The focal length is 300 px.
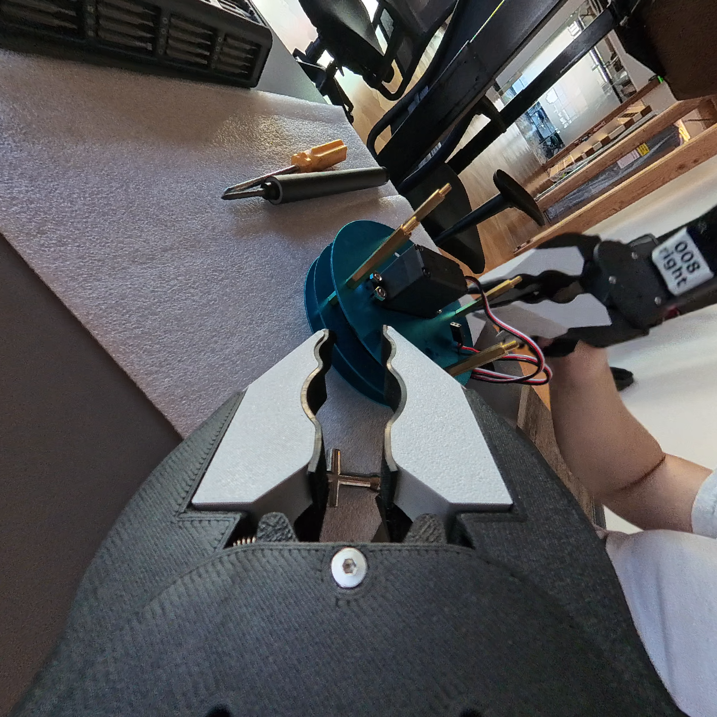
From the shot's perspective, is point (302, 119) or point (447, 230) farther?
point (447, 230)

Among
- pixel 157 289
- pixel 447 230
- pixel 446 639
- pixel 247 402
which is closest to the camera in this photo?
pixel 446 639

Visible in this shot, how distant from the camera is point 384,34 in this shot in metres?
1.484

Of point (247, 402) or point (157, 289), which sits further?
point (157, 289)

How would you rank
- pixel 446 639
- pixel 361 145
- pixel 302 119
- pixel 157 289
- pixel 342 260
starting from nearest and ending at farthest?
pixel 446 639 → pixel 157 289 → pixel 342 260 → pixel 302 119 → pixel 361 145

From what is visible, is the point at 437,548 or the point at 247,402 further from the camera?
the point at 247,402

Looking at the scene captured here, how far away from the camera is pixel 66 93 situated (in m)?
0.144

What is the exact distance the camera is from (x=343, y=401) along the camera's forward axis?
178mm

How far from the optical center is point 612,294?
0.219 meters

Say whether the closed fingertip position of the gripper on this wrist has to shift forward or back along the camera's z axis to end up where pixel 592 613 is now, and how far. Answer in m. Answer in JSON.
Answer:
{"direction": "back", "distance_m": 0.105}

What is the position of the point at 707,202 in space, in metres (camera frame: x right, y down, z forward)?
(4.005, -1.795, 3.456)

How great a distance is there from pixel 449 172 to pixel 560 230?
238.8cm

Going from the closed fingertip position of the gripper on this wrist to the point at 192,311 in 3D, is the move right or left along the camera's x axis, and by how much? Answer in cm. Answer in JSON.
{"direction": "left", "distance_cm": 7.8}

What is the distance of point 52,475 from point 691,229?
365mm

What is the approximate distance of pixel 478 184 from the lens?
329.1cm

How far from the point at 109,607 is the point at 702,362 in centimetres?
373.0

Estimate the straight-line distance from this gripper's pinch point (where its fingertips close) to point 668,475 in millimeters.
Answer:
395

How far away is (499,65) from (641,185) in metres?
3.174

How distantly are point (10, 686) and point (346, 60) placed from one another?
1.907 metres

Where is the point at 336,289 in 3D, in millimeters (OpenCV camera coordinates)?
(-11, -34, 150)

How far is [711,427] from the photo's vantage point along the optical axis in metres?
2.054

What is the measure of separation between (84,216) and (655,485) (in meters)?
0.514

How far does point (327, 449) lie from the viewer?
0.522ft

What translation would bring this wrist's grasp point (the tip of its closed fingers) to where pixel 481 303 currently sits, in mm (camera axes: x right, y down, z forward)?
(80, -21, 41)

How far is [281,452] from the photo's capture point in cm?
7.5

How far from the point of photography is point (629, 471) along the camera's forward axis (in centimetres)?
32.9

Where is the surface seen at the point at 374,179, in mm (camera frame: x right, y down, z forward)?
(15, -168, 282)
